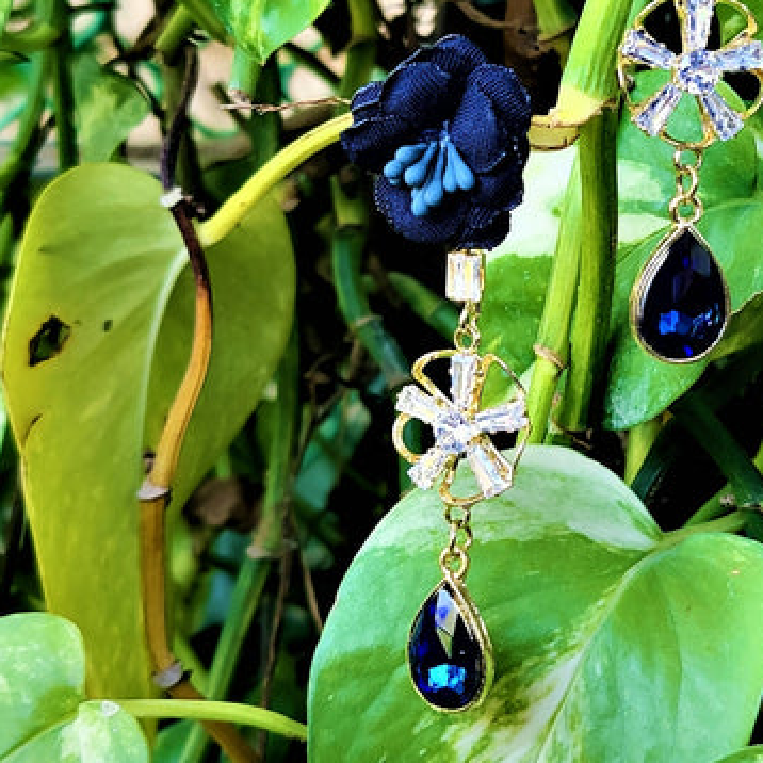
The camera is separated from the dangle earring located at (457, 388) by 24 cm.
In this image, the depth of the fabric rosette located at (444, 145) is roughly 23 cm.
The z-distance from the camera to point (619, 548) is 26 cm.
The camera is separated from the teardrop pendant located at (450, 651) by 24 cm.
